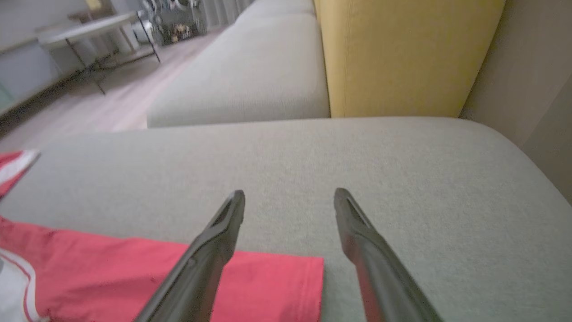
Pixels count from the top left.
<question>In the actual world, point (236, 209) is how far from point (203, 240)? Give it in centimeters.</question>
<answer>2.1 centimetres</answer>
<question>Am I right that point (246, 273) is closer to the camera than point (203, 240), or not?
Options: No | Yes</question>
<answer>No</answer>
<question>camera-to-point (35, 190) minus camera-to-point (272, 292)?
Options: 83.4 centimetres | 19.7 centimetres | 40.6 centimetres</question>
<answer>19.7 centimetres</answer>
<question>Could you tell me how far apart point (528, 134) and point (83, 87) really are?
Options: 1070.3 centimetres | 568.8 centimetres | 302.2 centimetres | 160.6 centimetres</question>
<answer>302.2 centimetres</answer>
<question>So how far is point (246, 273) from point (272, 292)?
Options: 5.7 centimetres | 3.2 centimetres | 10.2 centimetres | 18.4 centimetres</question>
<answer>3.2 centimetres</answer>
